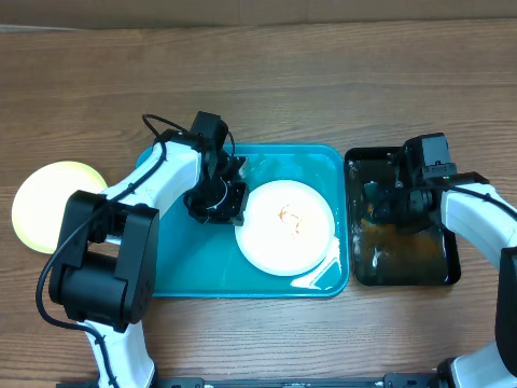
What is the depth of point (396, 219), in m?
0.83
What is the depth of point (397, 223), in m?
0.83
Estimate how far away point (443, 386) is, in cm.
69.0
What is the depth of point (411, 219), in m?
0.80
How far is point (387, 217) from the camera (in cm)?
82.5
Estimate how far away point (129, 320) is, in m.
0.50
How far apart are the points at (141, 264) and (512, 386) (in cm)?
43.2
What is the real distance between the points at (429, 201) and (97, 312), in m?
0.44
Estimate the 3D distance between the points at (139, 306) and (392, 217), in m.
0.48
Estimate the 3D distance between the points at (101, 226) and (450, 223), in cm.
43.0
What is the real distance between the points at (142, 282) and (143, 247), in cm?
4.3
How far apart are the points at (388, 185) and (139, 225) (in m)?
0.49
